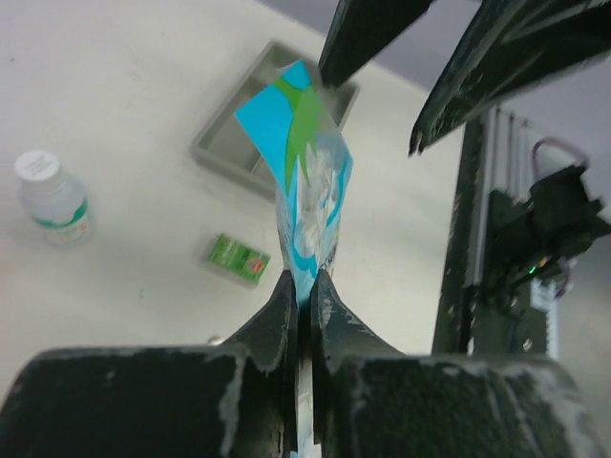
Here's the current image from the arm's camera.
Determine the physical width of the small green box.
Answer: 31 mm
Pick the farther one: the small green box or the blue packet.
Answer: the small green box
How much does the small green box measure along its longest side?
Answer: 56 mm
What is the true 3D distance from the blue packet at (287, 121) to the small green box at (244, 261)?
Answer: 282 mm
